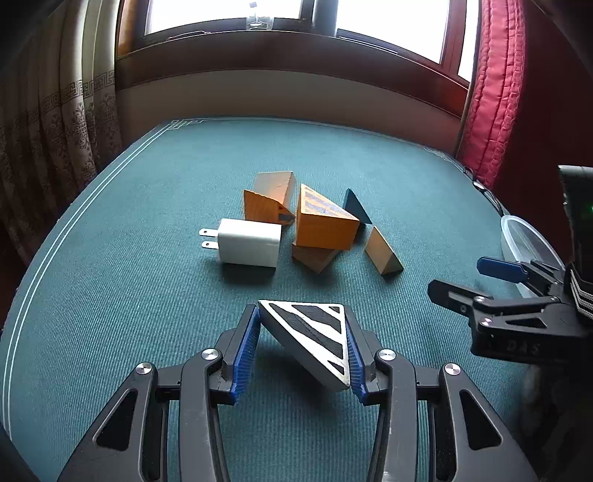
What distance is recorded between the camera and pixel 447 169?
0.410m

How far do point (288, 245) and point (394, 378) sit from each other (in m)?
0.138

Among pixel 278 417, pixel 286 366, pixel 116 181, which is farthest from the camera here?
pixel 116 181

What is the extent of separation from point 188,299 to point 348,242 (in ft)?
0.398

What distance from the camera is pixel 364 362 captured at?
0.074 meters

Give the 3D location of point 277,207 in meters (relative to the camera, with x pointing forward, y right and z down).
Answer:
(0.160, -0.014, -0.031)

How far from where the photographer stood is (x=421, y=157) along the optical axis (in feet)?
1.399

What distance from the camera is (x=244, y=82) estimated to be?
0.440 metres

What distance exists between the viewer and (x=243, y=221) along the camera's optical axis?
0.504ft

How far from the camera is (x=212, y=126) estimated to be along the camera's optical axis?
393 millimetres

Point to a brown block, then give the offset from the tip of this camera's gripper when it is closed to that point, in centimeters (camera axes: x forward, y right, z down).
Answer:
(315,257), offset (3.6, 1.4, -3.0)

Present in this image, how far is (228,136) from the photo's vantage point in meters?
0.352

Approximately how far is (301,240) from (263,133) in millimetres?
300

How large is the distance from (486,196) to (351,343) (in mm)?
502

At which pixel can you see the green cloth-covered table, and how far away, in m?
(148,222), 0.185 m

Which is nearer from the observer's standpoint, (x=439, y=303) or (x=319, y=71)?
(x=439, y=303)

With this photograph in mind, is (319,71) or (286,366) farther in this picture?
(319,71)

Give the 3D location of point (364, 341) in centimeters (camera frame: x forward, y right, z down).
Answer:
(8.7, 2.8, 3.8)

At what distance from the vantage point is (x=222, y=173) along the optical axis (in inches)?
10.10
